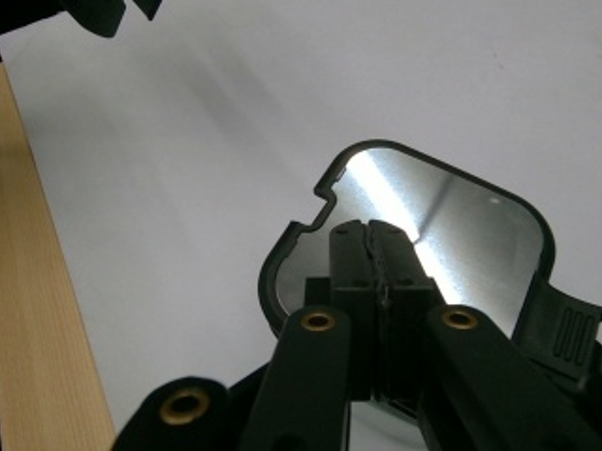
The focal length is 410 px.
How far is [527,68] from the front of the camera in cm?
28.7

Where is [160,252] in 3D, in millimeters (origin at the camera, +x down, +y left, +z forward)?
(16, 83, 251)

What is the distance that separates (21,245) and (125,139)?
0.097m

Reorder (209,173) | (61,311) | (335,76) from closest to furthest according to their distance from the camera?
(61,311) < (209,173) < (335,76)

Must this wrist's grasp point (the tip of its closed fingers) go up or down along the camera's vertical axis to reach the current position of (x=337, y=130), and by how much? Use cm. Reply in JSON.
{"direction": "up", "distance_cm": 7.2}

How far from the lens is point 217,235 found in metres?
0.252

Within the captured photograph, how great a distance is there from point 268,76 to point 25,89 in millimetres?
207

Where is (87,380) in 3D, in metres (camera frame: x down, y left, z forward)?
(0.080, 0.109, 0.218)

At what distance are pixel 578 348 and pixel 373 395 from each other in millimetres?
43

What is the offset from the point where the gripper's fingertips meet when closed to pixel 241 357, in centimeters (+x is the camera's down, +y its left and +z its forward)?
(6.1, 4.7, 9.8)

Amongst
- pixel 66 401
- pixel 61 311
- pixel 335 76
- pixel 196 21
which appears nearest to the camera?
pixel 66 401

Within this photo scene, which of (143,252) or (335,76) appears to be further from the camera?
(335,76)

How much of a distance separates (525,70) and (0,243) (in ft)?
1.240

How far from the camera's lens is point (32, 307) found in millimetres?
246

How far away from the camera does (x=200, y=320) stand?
224 millimetres

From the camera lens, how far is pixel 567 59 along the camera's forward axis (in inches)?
11.24

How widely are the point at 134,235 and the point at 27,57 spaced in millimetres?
244

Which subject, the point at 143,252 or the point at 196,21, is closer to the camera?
the point at 143,252

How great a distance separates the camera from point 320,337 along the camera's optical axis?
0.217ft

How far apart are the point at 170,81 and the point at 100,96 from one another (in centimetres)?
5.7

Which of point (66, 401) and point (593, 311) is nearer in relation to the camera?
point (593, 311)

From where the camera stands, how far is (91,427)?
0.205 metres

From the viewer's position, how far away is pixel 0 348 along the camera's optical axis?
0.237 m

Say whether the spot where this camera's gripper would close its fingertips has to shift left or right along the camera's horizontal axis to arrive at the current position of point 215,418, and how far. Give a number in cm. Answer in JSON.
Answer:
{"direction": "left", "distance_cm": 2.8}

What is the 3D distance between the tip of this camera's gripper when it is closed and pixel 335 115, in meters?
0.198

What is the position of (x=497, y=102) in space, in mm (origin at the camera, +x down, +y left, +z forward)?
(-86, -137, 274)

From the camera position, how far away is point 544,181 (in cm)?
23.5
